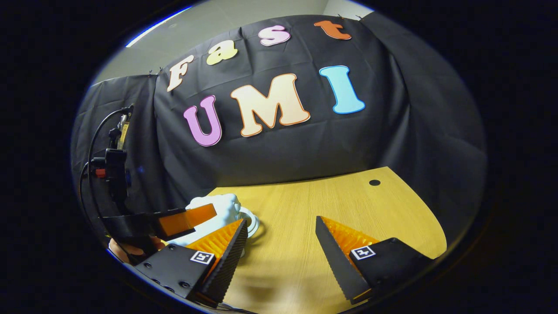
For the log: distance between point (242, 126) and point (379, 140)?
1) 72.2 centimeters
2) 107.6 centimeters
1
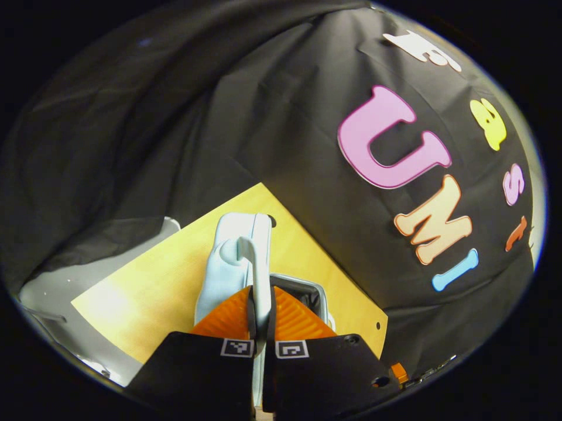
For the log: distance between the suitcase located at (235, 263) and the yellow wooden desk located at (156, 286)?
1) 12.1 centimeters
2) 3.6 centimeters
3) 6.6 centimeters
4) 22.2 centimeters
4
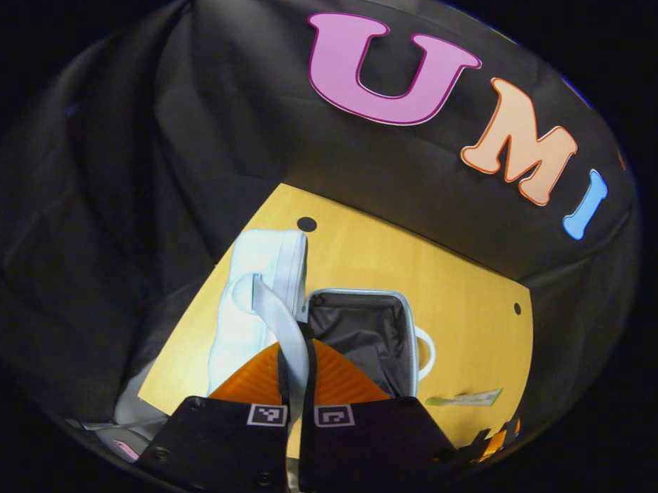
For the log: distance between point (348, 409) and point (282, 394)?
1) 3.1 centimeters
2) 13.4 centimeters
3) 6.5 centimeters
1
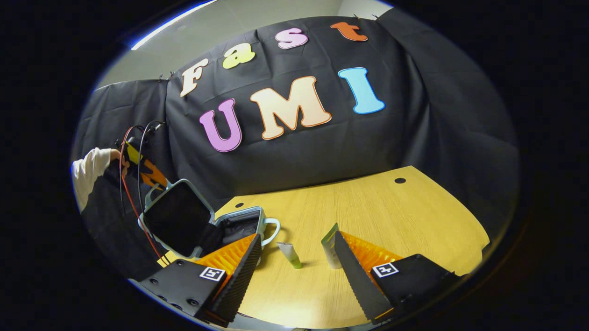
For the log: distance between point (254, 185) and the taller white-and-green tube located at (329, 247)?
1) 68.4 centimeters
2) 101.5 centimeters
1
